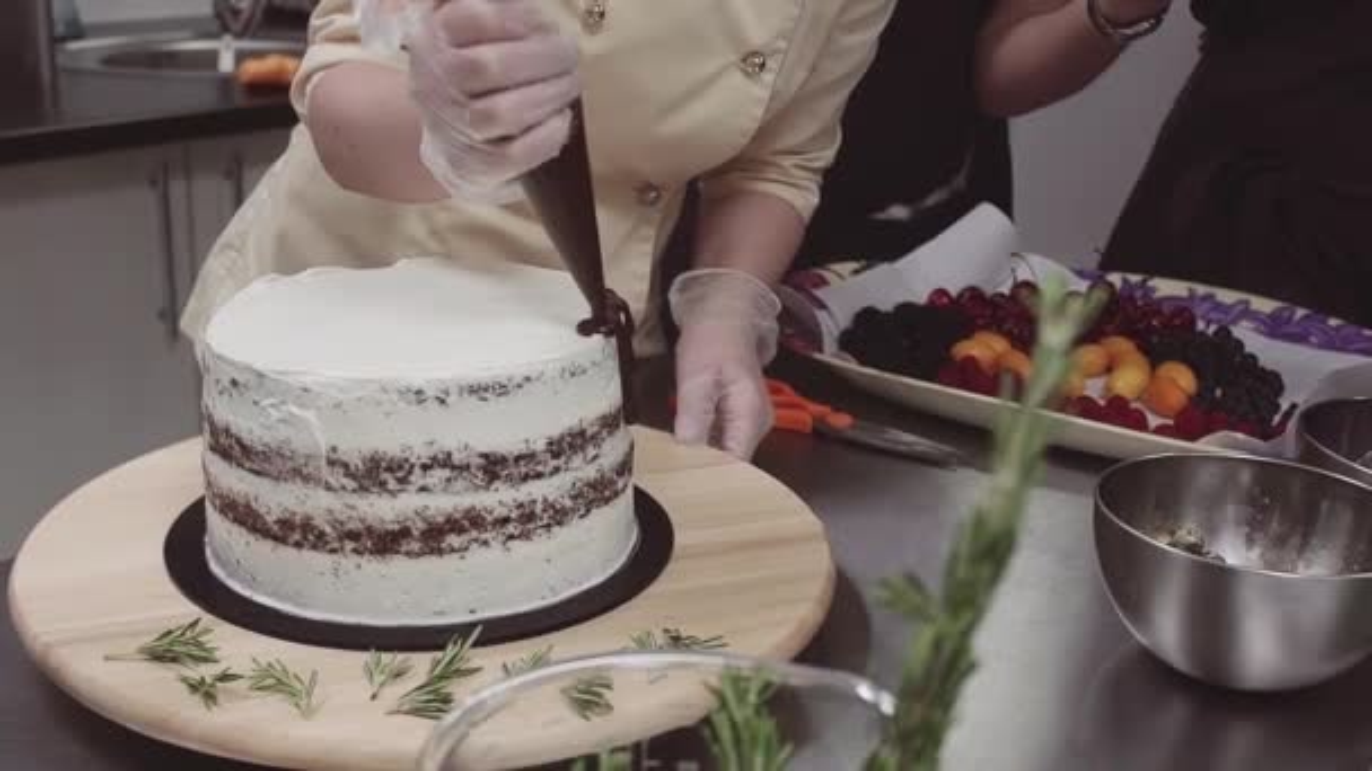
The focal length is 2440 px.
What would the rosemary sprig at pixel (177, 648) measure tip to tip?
5.2 centimetres
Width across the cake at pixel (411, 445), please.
21.1 centimetres
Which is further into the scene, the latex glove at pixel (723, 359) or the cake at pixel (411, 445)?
the latex glove
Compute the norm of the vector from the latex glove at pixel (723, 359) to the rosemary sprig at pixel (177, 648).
45.0 centimetres
